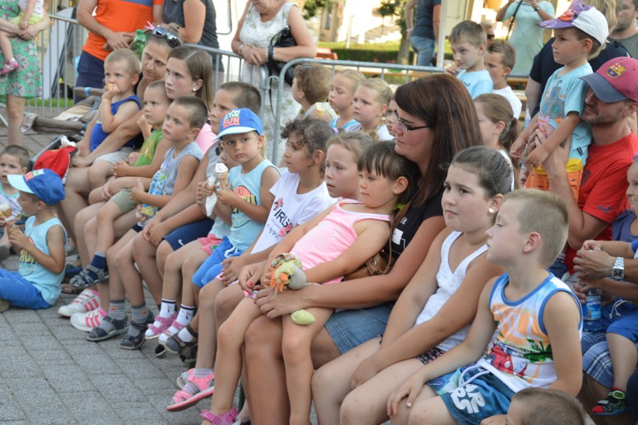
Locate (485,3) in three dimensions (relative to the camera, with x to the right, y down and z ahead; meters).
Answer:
(2.64, -3.30, 12.86)

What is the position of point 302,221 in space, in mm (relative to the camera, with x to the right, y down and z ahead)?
(-83, 46, 4203)

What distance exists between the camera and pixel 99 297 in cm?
560

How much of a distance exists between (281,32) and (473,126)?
3.66m

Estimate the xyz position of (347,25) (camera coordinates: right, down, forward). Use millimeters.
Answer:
(1274, -8276, 35938)

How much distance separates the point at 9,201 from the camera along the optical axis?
655 centimetres

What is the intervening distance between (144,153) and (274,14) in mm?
1859

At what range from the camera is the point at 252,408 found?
3529mm

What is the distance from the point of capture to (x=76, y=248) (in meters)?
6.60

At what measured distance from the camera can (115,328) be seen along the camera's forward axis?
523cm

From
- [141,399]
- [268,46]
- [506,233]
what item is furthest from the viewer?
[268,46]

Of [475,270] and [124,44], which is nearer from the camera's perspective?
[475,270]

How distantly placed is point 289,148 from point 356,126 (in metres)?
1.55

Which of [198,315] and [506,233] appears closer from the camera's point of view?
[506,233]

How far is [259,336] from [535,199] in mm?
1336

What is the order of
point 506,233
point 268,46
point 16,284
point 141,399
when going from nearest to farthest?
1. point 506,233
2. point 141,399
3. point 16,284
4. point 268,46

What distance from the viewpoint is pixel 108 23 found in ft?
25.0

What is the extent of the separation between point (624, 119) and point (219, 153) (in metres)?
2.42

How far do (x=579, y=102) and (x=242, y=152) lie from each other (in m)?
1.86

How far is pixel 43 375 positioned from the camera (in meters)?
4.55

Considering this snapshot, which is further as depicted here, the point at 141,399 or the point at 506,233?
the point at 141,399

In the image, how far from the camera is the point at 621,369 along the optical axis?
3.10 meters

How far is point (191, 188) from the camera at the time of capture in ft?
17.1
